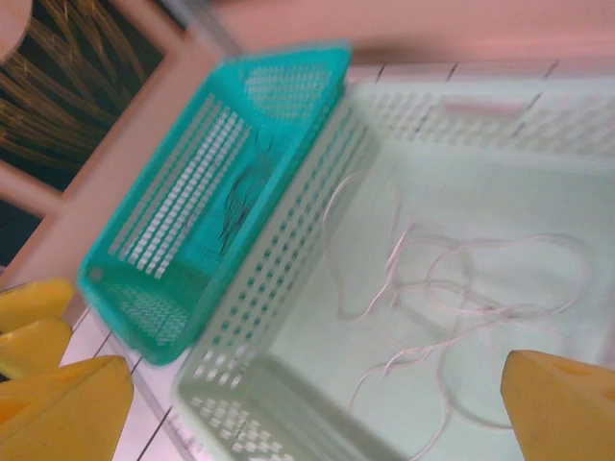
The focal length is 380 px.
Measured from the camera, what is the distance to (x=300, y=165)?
0.352 meters

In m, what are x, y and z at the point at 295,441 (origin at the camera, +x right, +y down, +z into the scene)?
(-0.010, 0.176, 0.321)

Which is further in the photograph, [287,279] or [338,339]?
[287,279]

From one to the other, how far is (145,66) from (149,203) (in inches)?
11.98

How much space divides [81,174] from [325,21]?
468 mm

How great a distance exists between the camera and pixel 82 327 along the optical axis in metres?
0.608

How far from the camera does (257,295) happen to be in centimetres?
35.1

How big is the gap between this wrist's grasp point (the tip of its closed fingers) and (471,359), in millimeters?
226

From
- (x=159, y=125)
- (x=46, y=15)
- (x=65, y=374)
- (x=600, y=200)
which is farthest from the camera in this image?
(x=159, y=125)

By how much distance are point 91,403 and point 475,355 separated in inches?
10.43

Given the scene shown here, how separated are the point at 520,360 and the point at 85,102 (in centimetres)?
71.3

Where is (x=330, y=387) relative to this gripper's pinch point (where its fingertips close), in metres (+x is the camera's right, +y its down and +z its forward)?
(0.018, 0.098, 0.234)

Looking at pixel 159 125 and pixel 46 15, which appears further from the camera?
pixel 159 125

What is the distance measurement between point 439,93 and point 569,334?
20.3cm

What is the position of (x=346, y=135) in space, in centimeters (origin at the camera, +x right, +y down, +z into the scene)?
(3.9, -9.9, 38.3)

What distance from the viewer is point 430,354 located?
295mm

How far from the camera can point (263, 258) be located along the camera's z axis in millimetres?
347

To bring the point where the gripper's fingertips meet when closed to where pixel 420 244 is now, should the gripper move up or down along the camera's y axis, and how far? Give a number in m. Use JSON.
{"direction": "up", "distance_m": 0.025}

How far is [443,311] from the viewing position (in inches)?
11.97

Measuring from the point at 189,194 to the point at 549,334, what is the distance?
0.451 meters

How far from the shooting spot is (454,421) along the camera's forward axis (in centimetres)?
26.5

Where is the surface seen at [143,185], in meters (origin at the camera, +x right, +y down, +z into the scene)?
(-0.214, -0.064, 0.495)

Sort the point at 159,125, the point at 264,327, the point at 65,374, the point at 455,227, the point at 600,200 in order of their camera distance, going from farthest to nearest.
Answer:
the point at 159,125 → the point at 264,327 → the point at 455,227 → the point at 600,200 → the point at 65,374

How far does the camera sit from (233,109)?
0.552 metres

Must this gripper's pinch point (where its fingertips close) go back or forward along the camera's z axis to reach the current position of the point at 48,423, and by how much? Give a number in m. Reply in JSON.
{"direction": "back", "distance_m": 0.026}

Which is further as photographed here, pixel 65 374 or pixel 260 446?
pixel 260 446

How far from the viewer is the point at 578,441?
0.068m
